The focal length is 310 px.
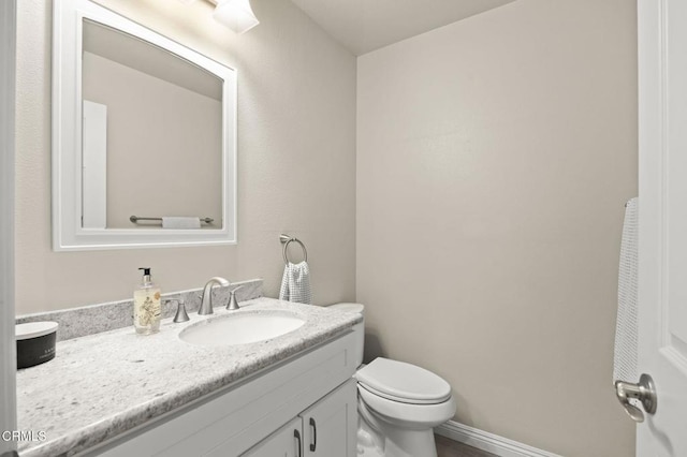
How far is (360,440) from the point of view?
1583 millimetres

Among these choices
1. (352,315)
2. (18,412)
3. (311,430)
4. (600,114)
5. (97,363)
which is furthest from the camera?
(600,114)

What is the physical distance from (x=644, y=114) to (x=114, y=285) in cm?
143

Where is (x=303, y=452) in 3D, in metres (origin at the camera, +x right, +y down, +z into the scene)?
(-0.12, 0.64, 0.88)

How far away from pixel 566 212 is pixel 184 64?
1.86 meters

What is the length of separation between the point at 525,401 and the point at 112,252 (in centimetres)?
201

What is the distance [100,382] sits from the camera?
0.63 metres

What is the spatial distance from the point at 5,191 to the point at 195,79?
1.14 meters

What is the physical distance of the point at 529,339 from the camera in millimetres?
1618

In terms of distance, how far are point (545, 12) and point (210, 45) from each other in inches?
65.3

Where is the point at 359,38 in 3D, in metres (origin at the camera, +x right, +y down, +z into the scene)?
(0.10, -1.24, 2.00)

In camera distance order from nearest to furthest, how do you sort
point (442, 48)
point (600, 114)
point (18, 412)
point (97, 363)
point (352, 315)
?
point (18, 412)
point (97, 363)
point (352, 315)
point (600, 114)
point (442, 48)

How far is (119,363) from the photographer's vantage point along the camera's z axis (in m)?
0.72

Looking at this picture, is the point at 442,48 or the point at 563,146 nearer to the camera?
the point at 563,146

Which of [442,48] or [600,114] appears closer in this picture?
[600,114]

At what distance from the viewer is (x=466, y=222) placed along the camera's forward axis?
5.90 feet

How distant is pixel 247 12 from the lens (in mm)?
1269

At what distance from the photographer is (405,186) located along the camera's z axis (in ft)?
6.59

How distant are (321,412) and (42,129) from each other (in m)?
1.16

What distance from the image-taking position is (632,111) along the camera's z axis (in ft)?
4.58

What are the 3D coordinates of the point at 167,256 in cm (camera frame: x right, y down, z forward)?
(-65, 11, 115)

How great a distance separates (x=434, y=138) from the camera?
6.27ft

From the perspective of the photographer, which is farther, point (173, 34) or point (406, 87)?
point (406, 87)
